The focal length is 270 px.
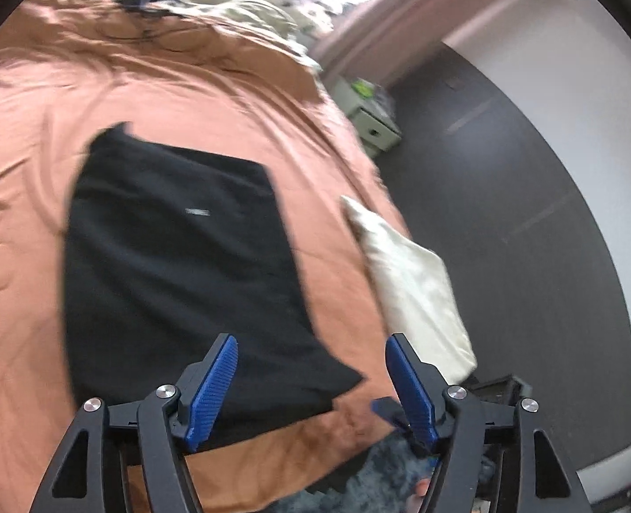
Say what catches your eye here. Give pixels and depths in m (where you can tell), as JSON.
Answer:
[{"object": "orange bed sheet", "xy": [20, 179]}, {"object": "dark floor", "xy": [528, 223], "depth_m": 1.026}, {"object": "black garment", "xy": [174, 246]}, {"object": "cream pillow", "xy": [413, 285], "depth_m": 0.487}]

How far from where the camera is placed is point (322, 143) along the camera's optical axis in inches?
24.47

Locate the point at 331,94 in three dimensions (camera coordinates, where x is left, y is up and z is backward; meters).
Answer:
(-0.098, 0.960, -1.408)

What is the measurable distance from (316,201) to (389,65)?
1.560 metres

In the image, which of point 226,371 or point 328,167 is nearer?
point 226,371

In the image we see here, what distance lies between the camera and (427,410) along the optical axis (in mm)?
67

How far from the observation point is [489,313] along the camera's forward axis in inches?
45.15

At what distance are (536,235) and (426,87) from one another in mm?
1138

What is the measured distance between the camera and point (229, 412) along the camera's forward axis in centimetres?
17.1

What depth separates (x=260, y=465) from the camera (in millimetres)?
200

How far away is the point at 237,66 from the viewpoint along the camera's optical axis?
0.545 meters

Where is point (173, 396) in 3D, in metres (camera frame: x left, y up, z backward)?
(0.043, -0.042, -0.067)

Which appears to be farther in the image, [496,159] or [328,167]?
[496,159]

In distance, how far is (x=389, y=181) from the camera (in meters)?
1.621

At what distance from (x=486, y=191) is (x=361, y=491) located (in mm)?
1465

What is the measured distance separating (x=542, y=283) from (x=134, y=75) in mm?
1610

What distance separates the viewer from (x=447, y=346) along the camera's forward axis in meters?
0.482
